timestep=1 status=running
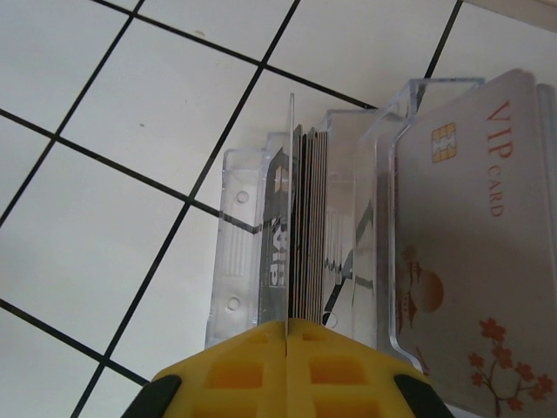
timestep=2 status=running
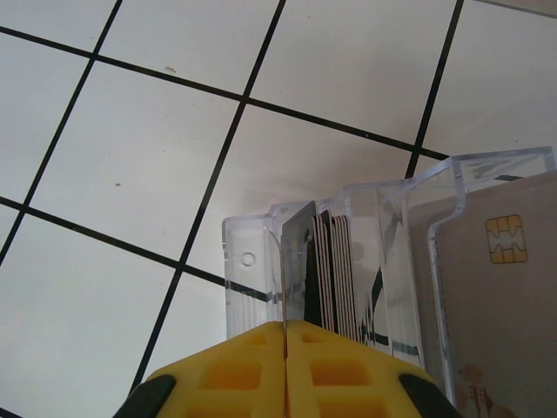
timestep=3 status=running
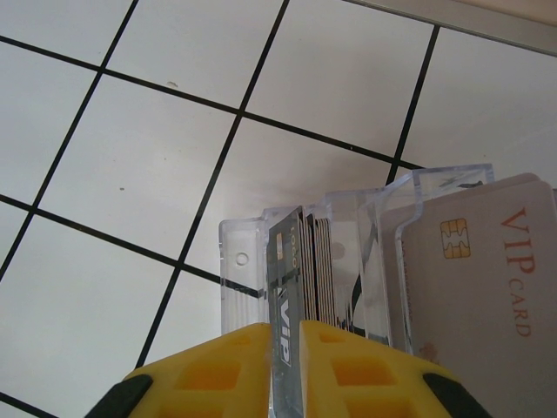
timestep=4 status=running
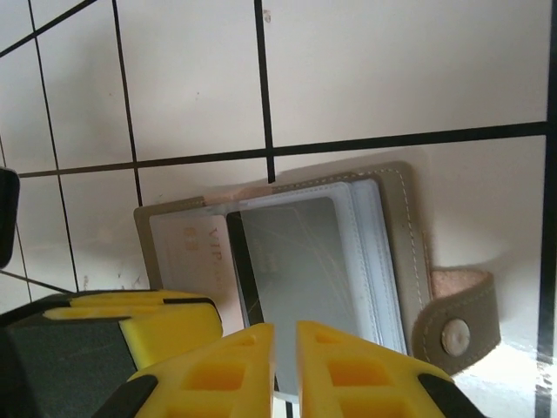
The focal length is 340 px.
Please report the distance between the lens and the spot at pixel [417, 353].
The photo places the spot at pixel [417, 353] at a depth of 8.8 cm.
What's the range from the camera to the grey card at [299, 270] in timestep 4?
Looking through the camera, the grey card at [299, 270] in timestep 4 is about 14.1 cm away.
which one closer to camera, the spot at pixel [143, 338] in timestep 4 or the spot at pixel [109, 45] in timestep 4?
Comparing the spot at pixel [143, 338] in timestep 4 with the spot at pixel [109, 45] in timestep 4, the nearer to the camera is the spot at pixel [143, 338] in timestep 4.
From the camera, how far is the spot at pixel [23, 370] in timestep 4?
The depth of the spot at pixel [23, 370] in timestep 4 is 11.0 cm.
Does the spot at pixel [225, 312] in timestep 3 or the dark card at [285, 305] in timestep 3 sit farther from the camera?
Of the spot at pixel [225, 312] in timestep 3 and the dark card at [285, 305] in timestep 3, the camera is farther from the spot at pixel [225, 312] in timestep 3.
